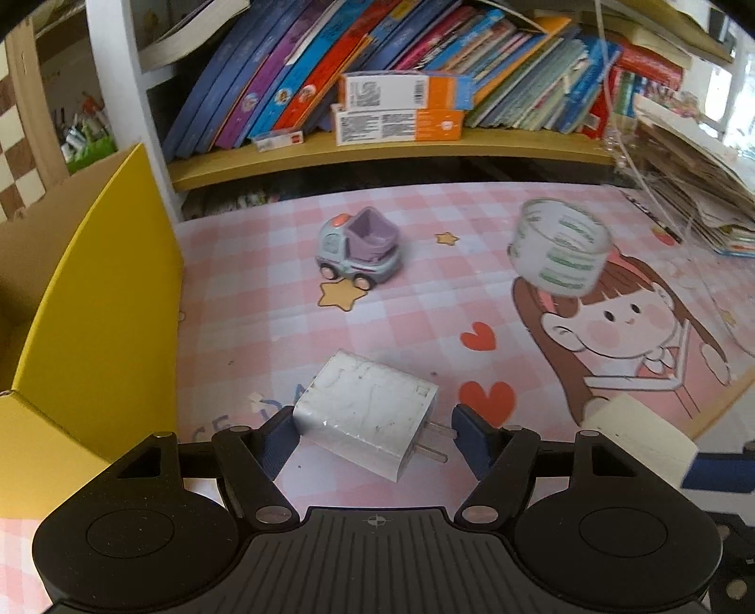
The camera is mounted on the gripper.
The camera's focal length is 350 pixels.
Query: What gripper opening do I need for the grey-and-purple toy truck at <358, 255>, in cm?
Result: It measures about 5.9 centimetres.
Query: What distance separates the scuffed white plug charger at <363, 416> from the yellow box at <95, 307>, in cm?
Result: That's roughly 12.7 centimetres.
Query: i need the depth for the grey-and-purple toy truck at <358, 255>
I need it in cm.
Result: About 24.0 centimetres from the camera.
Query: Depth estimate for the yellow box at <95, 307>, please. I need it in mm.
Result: 117 millimetres from the camera.
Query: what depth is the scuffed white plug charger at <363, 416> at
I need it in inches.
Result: It's about 5.2 inches away.
